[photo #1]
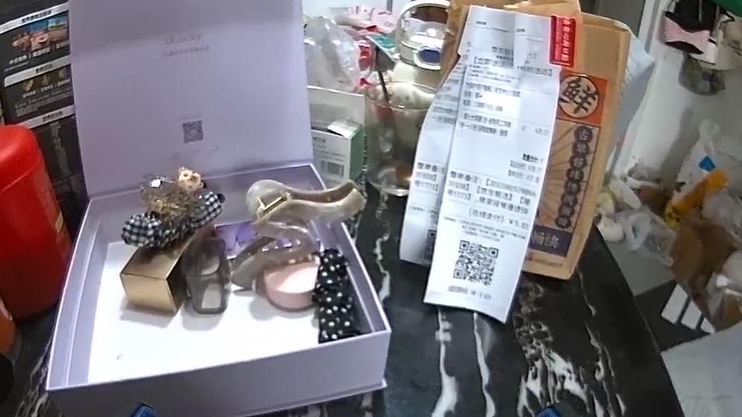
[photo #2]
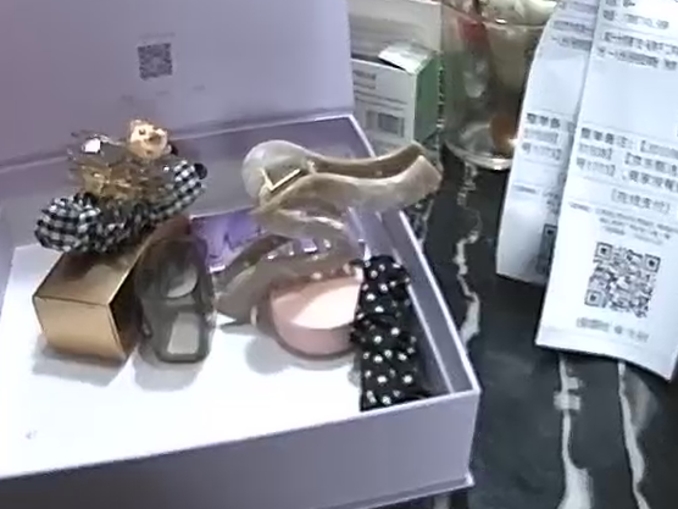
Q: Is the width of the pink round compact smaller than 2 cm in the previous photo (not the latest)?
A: no
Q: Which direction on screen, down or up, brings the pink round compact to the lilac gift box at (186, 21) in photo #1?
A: up
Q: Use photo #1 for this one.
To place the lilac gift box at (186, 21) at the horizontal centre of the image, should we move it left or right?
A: right
